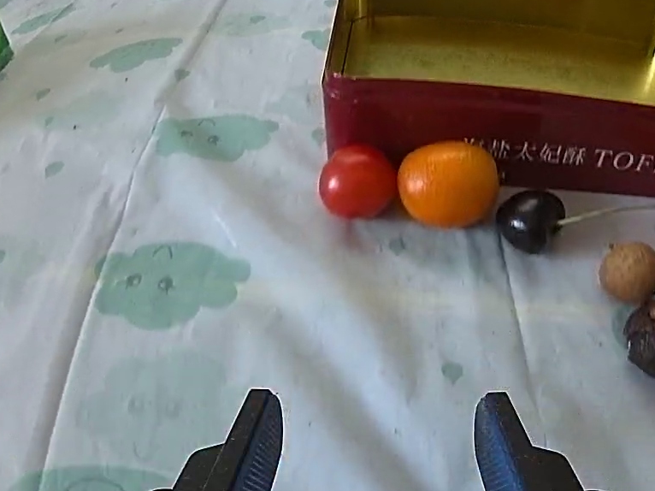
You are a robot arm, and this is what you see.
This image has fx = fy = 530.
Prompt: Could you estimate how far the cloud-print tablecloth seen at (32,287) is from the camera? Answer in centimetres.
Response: 19.3 cm.

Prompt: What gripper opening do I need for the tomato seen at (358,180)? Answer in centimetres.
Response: 3.1 cm.

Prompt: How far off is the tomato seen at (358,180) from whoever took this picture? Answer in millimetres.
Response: 203 mm.

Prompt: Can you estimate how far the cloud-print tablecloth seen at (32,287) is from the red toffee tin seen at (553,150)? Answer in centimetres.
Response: 23.5 cm.

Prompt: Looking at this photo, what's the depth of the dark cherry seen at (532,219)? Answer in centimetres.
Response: 19.5 cm.

